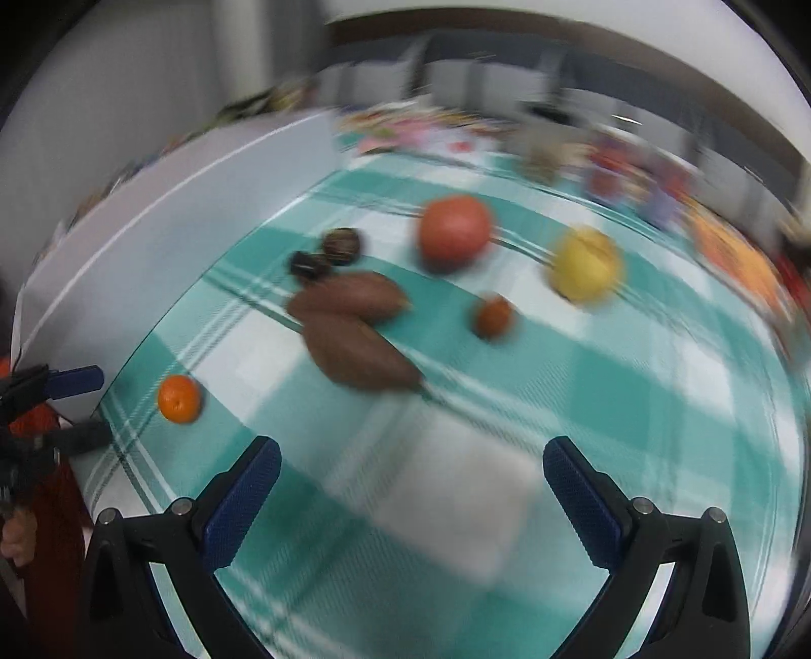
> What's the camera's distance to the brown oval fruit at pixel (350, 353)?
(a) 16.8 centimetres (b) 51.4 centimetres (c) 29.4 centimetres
(a) 16.8 centimetres
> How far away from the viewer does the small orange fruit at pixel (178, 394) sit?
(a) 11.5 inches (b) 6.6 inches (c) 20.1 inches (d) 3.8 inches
(b) 6.6 inches
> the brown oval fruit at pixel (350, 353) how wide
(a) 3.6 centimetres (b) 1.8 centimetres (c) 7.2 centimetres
(a) 3.6 centimetres
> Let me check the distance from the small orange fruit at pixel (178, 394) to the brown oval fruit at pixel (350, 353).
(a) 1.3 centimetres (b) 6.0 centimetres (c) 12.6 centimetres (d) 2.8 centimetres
(c) 12.6 centimetres
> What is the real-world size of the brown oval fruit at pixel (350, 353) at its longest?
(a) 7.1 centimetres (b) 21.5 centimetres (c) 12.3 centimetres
(a) 7.1 centimetres
